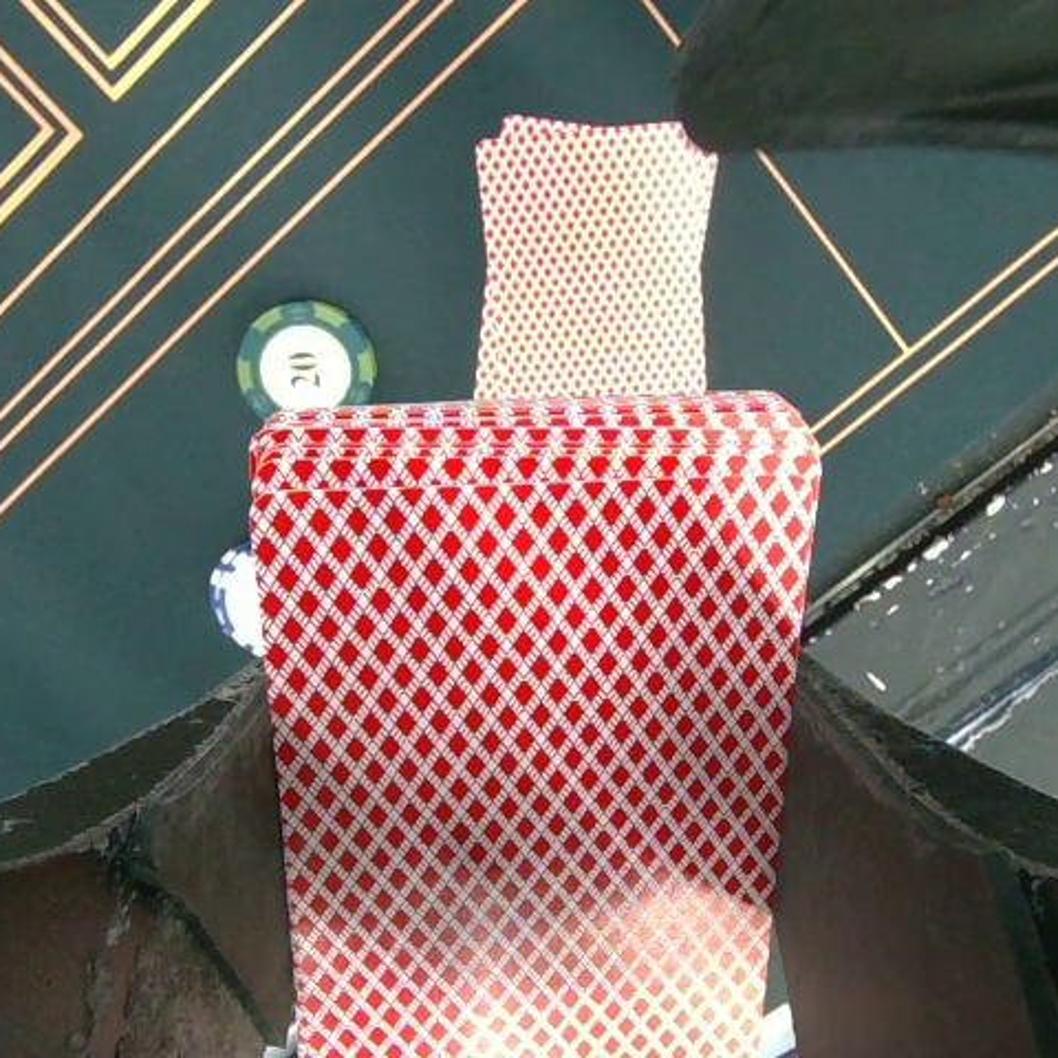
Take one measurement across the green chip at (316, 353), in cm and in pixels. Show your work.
Real span: about 4.0 cm
Edge pixels: (238, 365), (370, 345)
Span in the image = sqrt((370 - 238)^2 + (365 - 345)^2) = 134 px
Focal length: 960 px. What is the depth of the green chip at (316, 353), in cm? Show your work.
Depth = focal length * real span / span in the image = 960 * 4.0 / 134 = 28.7 cm
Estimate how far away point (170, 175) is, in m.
0.272
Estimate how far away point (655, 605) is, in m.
0.108
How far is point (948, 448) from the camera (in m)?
0.305
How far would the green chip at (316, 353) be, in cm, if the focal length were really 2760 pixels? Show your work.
Depth = focal length * real span / span in the image = 2760 * 4.0 / 134 = 82.4 cm
